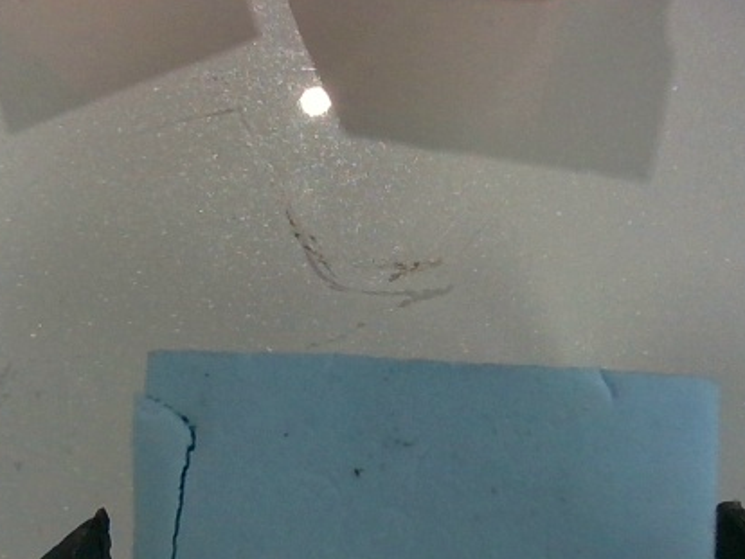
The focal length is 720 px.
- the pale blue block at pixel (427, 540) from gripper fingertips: 0.03 m
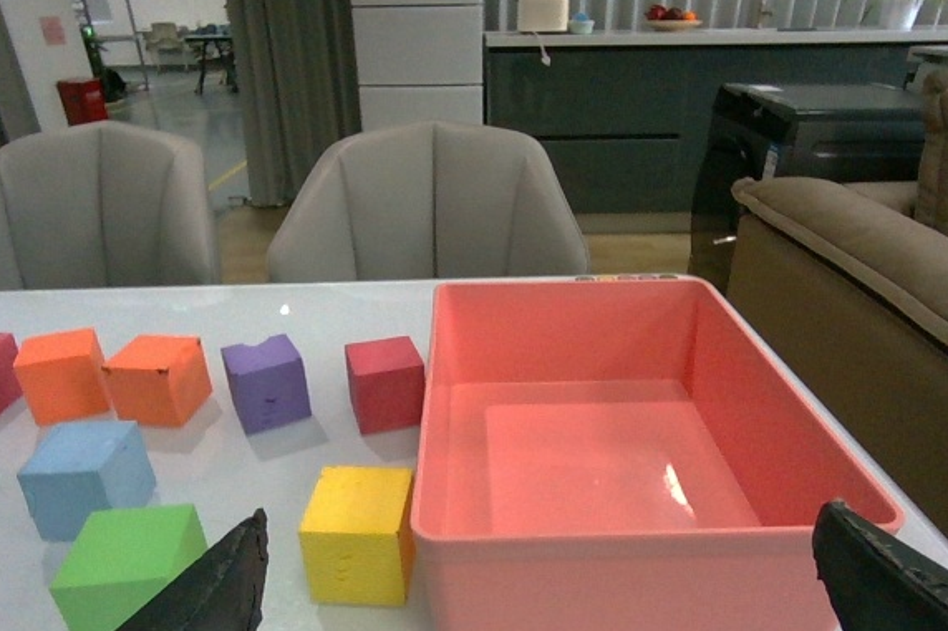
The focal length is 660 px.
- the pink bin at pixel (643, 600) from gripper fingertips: 0.28 m
